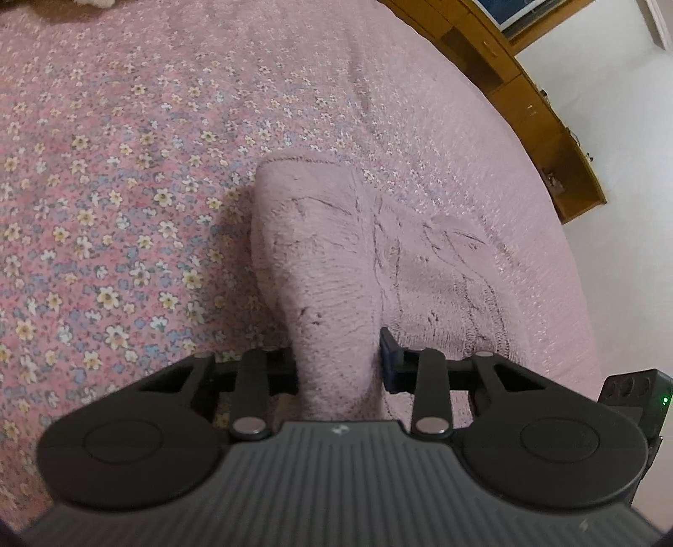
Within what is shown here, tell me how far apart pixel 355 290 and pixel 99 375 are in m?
0.130

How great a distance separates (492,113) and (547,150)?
49.10 inches

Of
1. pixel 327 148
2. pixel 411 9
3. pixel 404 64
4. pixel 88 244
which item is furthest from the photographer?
pixel 411 9

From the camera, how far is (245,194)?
20.5 cm

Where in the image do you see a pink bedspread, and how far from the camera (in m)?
(126, 189), 0.150 m

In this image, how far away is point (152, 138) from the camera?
0.564ft

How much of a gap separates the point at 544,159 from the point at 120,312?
2643 mm

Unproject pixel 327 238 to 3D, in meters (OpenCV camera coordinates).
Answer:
(-0.008, -0.012, 0.151)

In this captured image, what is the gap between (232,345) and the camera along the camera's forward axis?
15.7 cm

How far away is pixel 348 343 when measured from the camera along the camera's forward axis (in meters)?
0.124

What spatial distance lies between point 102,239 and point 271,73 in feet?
0.823

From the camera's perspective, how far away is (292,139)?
0.262 m

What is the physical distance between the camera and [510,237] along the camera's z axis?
521mm

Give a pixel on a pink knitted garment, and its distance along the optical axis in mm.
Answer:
[337, 260], 146 mm

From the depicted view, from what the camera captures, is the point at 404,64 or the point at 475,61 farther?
the point at 475,61

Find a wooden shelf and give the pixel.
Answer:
(526, 97)

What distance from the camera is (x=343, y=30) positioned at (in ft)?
1.558

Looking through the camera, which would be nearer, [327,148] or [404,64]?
[327,148]

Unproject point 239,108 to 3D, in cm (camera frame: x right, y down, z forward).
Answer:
(-8.9, -13.2, 23.5)

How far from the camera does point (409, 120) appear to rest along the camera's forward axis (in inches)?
17.57
